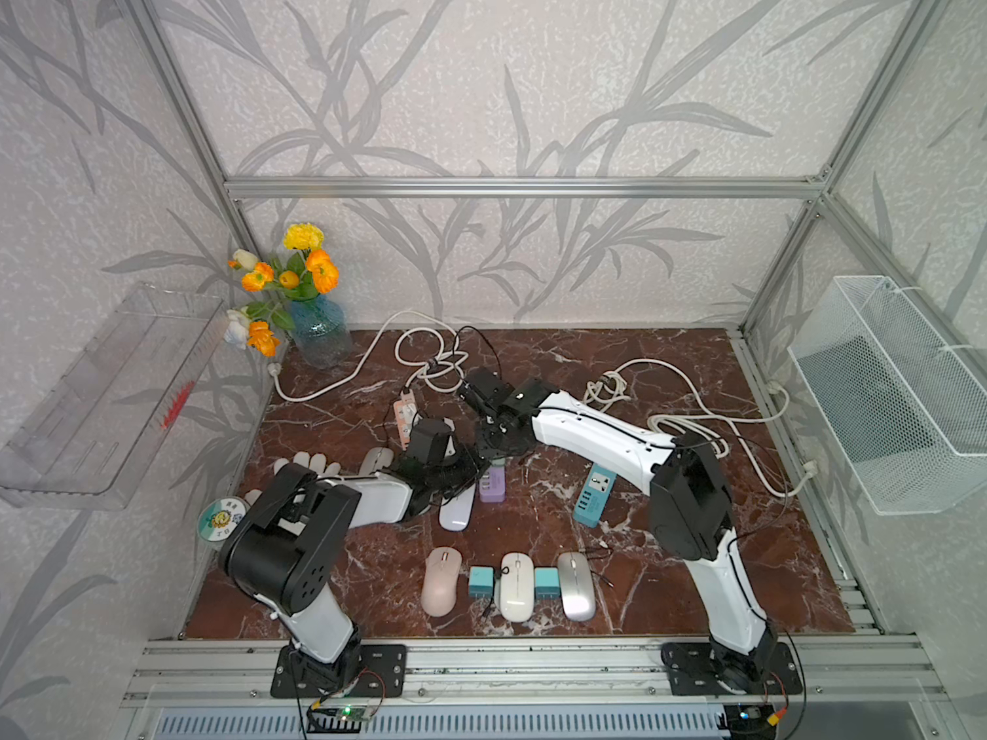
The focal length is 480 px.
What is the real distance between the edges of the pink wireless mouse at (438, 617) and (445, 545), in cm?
11.2
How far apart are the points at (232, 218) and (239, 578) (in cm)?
78.2
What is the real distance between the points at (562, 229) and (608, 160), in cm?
17.2
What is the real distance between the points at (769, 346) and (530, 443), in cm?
84.4
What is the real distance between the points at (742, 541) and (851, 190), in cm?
69.7
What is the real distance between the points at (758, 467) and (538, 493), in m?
0.452
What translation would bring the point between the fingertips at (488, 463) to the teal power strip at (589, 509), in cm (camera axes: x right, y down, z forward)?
18.8, 7.7, -5.0
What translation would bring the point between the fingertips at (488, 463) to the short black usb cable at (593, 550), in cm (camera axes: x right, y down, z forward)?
19.0, 14.4, -7.1
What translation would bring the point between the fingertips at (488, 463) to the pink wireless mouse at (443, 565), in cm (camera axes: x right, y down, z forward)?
-7.7, 15.3, -11.7
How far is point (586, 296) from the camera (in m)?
1.211
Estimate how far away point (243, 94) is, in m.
0.841
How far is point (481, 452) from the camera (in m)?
0.810
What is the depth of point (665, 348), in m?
1.192
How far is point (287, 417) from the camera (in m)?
1.064
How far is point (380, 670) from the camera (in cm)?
74.3
